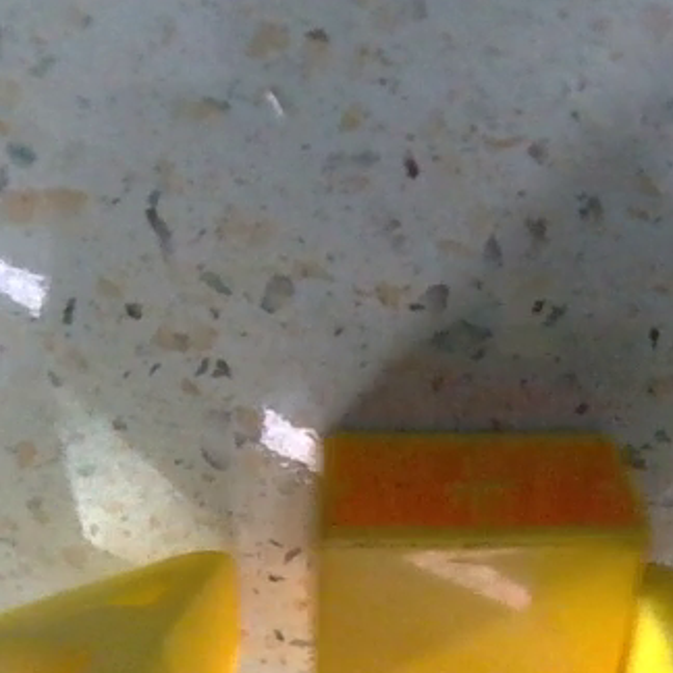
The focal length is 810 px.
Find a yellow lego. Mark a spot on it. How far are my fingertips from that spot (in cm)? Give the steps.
Where the fingertips would meet: at (418, 601), depth ≈ 9.3 cm
Yellow lego: at (470, 628), depth ≈ 7.9 cm
Ahead = object depth - fingertip depth = 7.9 - 9.3 = -1.4 cm
Right of the fingertips ≈ 0.5 cm
Down from the fingertips ≈ -0.2 cm
Straight-line distance = sqrt(ahead^2 + right^2 + down^2) = sqrt((-1.4)^2 + 0.5^2 + (-0.2)^2) = 1.5 cm
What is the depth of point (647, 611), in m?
0.078
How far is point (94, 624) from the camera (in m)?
0.072
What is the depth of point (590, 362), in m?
0.083
